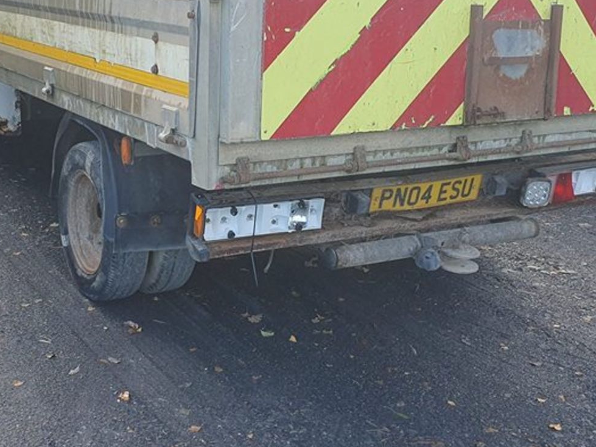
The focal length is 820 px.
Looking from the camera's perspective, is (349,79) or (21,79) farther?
(21,79)

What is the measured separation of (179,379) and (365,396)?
76 cm

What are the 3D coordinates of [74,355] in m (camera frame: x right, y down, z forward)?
(-0.97, 0.57, 3.53)

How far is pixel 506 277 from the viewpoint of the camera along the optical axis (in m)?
4.89

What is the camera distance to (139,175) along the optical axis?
358 centimetres

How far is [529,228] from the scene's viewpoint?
4105 mm

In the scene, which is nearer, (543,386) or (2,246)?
(543,386)

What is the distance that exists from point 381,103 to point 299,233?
64 centimetres

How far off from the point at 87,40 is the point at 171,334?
140 centimetres

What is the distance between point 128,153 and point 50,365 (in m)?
0.95

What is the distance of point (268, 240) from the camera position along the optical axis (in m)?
3.35

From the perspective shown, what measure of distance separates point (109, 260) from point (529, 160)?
2014 mm

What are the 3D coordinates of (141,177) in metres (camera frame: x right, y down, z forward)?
(-0.69, -0.20, 3.58)

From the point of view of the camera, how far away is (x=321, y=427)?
3202mm

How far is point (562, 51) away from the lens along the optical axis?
3.50 meters

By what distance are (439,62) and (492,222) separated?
3.54ft

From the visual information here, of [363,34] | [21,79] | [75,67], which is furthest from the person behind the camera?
[21,79]

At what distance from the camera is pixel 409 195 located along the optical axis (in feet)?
11.9

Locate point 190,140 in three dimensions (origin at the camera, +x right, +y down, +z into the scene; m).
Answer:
(-0.37, -0.29, 2.83)

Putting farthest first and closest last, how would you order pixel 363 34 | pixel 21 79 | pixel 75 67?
pixel 21 79 → pixel 75 67 → pixel 363 34

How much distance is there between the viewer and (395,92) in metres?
3.13

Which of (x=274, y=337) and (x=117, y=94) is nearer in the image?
(x=117, y=94)

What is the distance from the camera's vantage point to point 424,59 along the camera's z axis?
125 inches
